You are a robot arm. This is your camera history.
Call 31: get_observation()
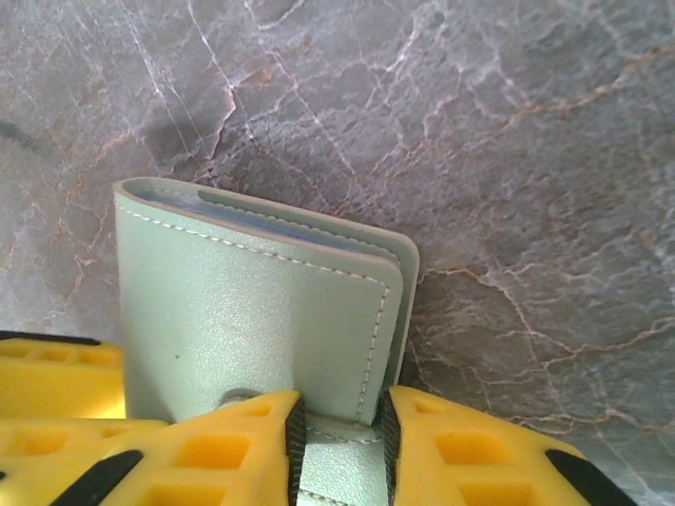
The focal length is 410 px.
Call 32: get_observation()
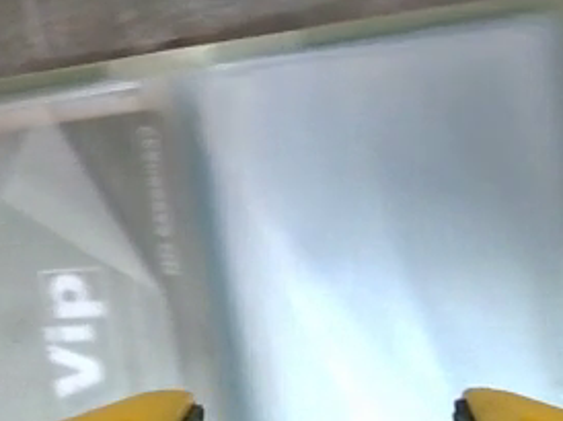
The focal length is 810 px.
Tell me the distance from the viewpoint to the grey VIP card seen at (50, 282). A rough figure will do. Looks like 16 centimetres.
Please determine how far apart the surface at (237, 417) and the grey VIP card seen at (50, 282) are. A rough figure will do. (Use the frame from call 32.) Roughly 5 centimetres.
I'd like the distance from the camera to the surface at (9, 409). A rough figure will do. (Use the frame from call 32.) Around 18 centimetres.
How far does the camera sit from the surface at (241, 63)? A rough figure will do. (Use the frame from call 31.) The camera is 9 centimetres from the surface at (241, 63).
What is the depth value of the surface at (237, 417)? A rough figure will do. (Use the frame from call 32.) Roughly 16 centimetres.
